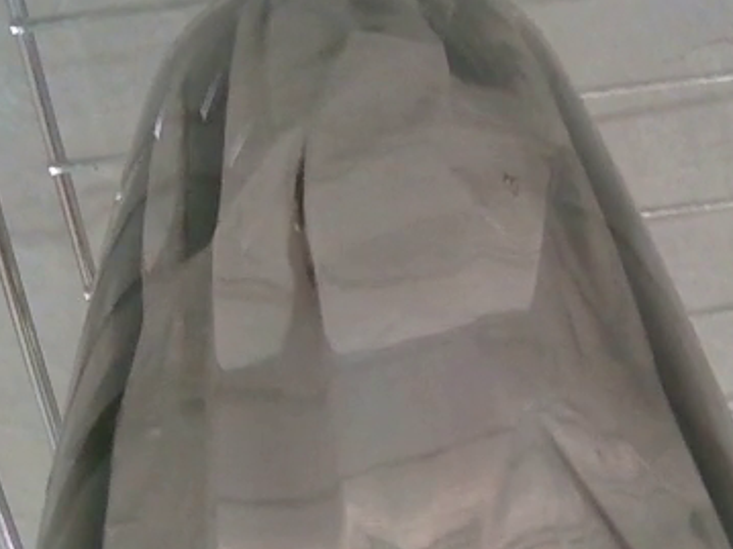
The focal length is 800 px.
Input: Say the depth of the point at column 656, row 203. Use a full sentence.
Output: In this image, the depth of the point at column 656, row 203 is roughly 224 mm.
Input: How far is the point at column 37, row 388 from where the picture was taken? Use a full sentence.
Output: The distance between the lens and the point at column 37, row 388 is 227 mm.
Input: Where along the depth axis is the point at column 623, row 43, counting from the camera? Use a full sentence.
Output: The z-distance from the camera to the point at column 623, row 43 is 212 mm.
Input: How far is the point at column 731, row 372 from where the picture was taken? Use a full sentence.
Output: The depth at the point at column 731, row 372 is 240 mm.
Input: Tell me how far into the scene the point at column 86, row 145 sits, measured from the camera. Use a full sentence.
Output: The distance from the camera to the point at column 86, row 145 is 212 mm.
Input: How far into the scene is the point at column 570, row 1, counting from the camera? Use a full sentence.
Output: As far as I can tell, the point at column 570, row 1 is 209 mm from the camera.
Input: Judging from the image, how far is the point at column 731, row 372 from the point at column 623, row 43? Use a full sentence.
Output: A straight line from the point at column 731, row 372 to the point at column 623, row 43 would be 105 mm long.
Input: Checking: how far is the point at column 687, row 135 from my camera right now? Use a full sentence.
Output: The distance between the lens and the point at column 687, row 135 is 220 mm.
